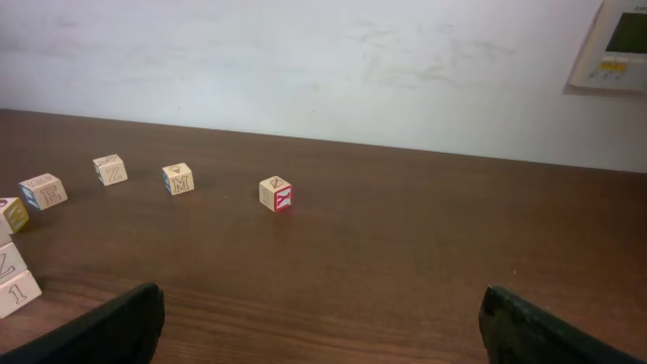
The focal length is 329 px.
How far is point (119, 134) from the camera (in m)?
0.604
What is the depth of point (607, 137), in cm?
57.1
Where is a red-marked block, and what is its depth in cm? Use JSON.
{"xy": [275, 192], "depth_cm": 40.4}
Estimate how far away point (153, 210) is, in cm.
40.7
